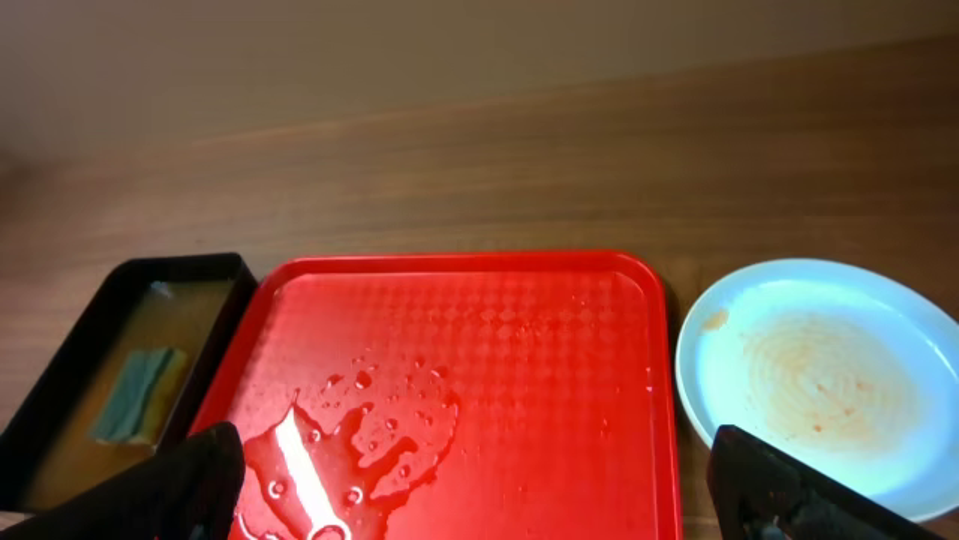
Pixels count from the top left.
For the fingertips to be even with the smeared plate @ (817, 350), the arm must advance 23 centimetres.
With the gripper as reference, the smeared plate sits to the right.
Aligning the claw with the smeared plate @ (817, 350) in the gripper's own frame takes 25 centimetres right and 13 centimetres down.
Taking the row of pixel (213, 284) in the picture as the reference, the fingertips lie below it.
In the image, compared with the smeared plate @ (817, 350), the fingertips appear lower.
